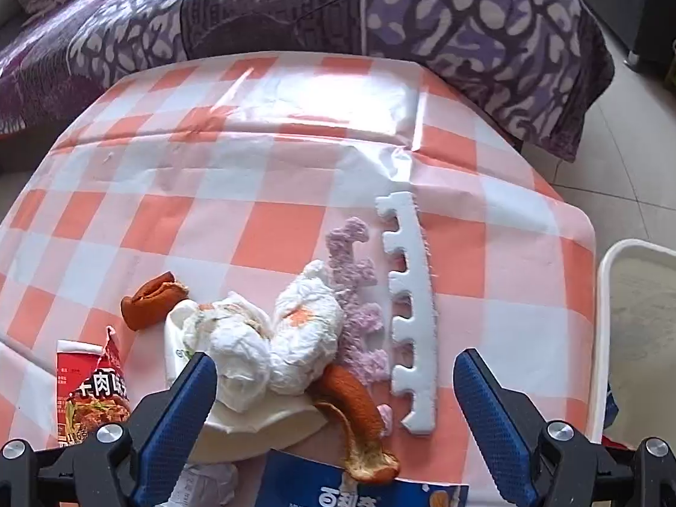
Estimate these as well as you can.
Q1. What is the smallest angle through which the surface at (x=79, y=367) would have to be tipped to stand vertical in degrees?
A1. 77

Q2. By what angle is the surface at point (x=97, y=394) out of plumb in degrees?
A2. 49

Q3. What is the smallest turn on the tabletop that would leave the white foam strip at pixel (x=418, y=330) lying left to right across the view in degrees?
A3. 89

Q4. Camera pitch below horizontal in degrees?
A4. 58

